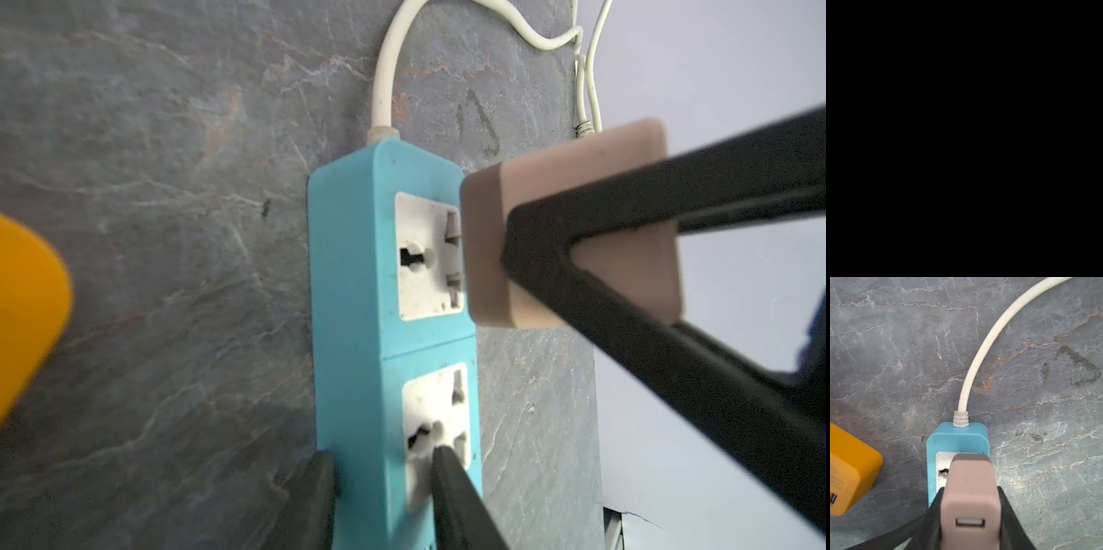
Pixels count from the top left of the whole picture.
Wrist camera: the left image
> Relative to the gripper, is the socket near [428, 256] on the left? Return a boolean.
False
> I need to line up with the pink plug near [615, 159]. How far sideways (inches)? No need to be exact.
2 in to the right to line up with the pink plug near [615, 159].
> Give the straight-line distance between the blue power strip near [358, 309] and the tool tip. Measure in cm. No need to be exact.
The gap is 4 cm.
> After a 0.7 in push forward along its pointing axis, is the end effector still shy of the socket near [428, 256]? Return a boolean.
True
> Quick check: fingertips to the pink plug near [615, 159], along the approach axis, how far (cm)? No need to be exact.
Roughly 1 cm.
